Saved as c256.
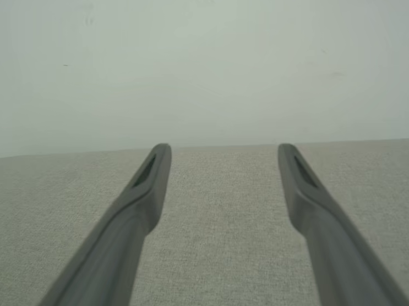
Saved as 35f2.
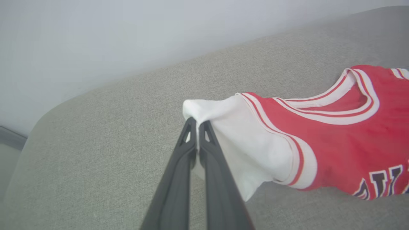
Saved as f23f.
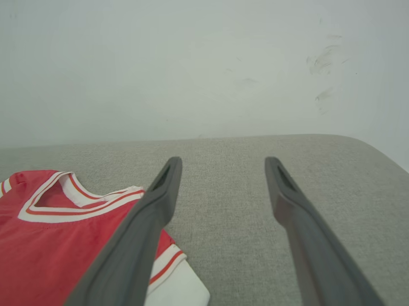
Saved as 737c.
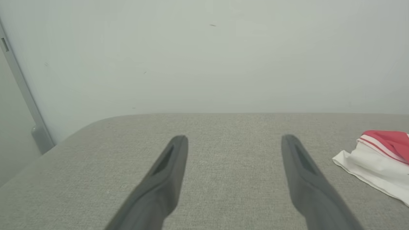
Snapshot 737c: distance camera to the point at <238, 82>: 66.9cm
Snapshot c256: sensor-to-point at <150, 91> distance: 67.9cm
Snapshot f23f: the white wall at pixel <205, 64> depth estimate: 52.1cm
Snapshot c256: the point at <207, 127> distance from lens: 69.3cm
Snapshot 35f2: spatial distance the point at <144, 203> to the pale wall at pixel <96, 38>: 45.6cm
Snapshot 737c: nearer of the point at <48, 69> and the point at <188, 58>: the point at <188, 58>
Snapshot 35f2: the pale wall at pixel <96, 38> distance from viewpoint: 42.9cm
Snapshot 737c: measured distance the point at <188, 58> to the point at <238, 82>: 15.0cm
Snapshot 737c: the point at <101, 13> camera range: 67.5cm
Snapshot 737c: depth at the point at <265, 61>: 62.7cm
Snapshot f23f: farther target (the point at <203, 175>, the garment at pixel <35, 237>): the point at <203, 175>
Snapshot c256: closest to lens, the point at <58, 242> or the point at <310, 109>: the point at <58, 242>
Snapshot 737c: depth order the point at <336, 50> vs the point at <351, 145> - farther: the point at <336, 50>
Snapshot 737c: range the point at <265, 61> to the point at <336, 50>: 18.4cm
